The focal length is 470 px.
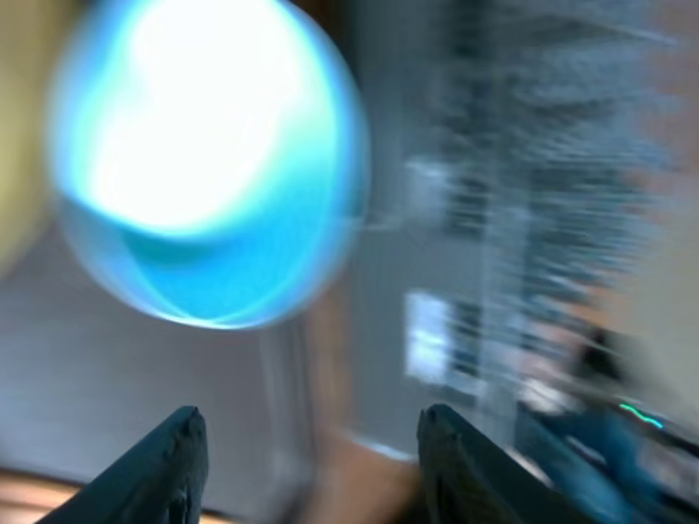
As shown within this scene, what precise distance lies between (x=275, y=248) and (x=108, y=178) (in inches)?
2.81

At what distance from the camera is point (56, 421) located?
0.17 meters

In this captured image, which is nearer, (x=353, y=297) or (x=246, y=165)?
(x=246, y=165)

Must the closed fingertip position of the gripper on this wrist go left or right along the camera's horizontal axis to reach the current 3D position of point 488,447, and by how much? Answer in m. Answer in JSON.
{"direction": "right", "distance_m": 0.030}

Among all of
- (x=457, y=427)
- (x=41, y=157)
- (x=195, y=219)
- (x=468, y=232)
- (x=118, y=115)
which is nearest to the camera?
(x=457, y=427)

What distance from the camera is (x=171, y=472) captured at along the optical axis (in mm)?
71

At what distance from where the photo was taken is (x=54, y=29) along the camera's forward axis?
5.45 inches

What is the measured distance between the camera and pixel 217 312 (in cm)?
17.0

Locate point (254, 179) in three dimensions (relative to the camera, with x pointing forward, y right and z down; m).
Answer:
(0.212, -0.044, -0.037)

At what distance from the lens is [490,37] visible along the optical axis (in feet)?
0.68

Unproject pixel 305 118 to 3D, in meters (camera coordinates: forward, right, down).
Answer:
(0.203, -0.020, -0.062)

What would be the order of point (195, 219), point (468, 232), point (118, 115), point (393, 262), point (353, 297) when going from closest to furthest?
point (118, 115)
point (195, 219)
point (468, 232)
point (393, 262)
point (353, 297)

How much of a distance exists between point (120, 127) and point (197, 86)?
3.8cm

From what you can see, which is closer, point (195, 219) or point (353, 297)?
point (195, 219)

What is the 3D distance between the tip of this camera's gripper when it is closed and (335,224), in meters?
0.12

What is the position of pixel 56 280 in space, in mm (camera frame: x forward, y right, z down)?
(166, -109, 7)

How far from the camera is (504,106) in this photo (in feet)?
0.71

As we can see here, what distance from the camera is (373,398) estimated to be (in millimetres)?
304

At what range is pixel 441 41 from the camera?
219 millimetres

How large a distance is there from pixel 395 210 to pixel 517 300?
0.08 meters

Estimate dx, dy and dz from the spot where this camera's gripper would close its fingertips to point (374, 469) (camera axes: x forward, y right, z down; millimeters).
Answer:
(276, 28, 128)

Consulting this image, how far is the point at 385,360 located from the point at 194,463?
211 millimetres

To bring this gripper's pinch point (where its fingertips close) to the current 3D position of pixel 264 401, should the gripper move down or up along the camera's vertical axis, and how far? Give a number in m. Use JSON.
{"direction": "down", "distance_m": 0.044}

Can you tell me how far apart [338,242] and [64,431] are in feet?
0.56

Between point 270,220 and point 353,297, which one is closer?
point 270,220

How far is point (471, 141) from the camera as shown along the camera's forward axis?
223 mm

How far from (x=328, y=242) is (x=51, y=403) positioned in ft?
0.41
